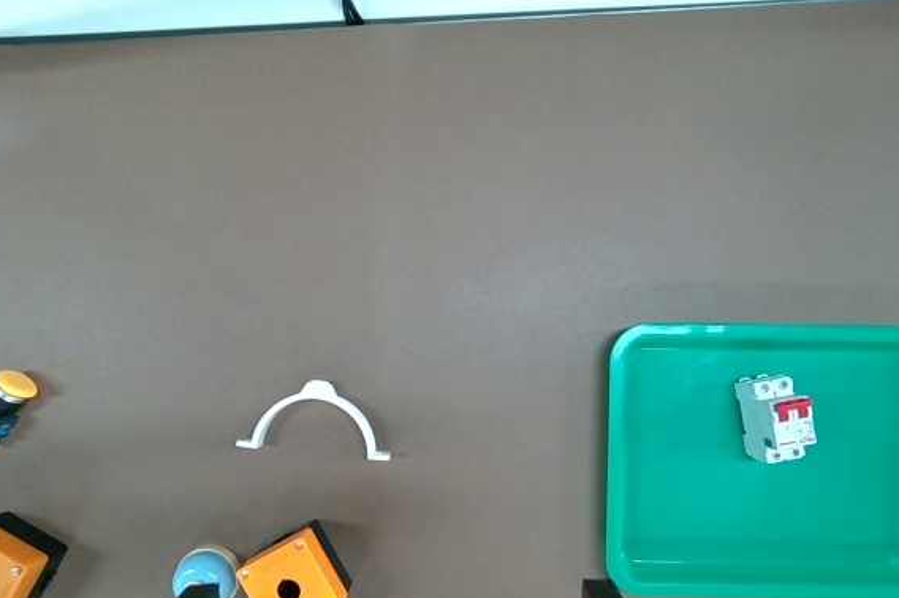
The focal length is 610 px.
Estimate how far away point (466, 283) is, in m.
0.608
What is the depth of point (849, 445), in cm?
60.2
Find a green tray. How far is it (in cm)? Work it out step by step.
Pixel: (844, 521)
Edge pixels: (774, 597), (778, 326)
Size in pixels = √((778 - 774)² + (597 - 326)²) = 271 px
Real size ≈ 26.0 cm
Distance = focal length × real size / size in pixels = 610 × 26.0 / 271 = 58.5 cm
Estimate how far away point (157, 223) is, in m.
0.614
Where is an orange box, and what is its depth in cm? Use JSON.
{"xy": [296, 581], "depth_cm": 55.7}
